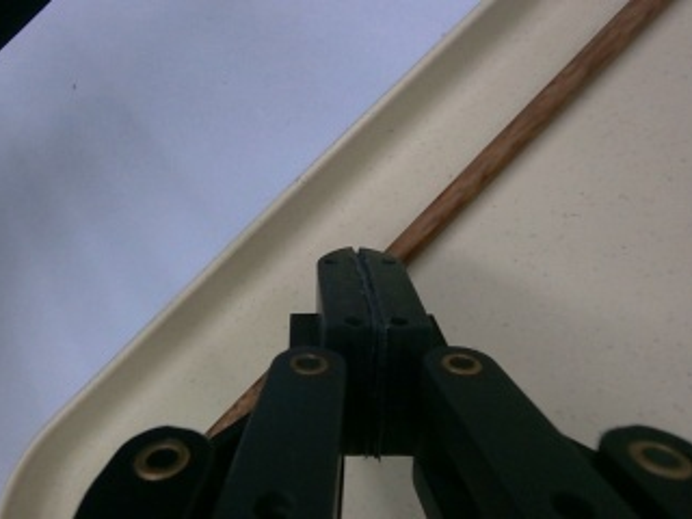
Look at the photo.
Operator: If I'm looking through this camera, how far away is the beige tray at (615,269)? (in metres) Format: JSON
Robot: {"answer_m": 0.101}
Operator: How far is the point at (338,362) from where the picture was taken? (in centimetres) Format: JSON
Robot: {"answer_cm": 6.8}
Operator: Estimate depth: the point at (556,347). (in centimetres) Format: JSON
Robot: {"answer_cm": 10.0}
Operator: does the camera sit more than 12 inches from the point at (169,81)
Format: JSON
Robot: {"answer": false}
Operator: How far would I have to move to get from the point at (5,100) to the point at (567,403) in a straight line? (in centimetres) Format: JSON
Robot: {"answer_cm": 27.7}
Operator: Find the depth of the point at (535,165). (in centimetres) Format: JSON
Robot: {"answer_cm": 11.5}
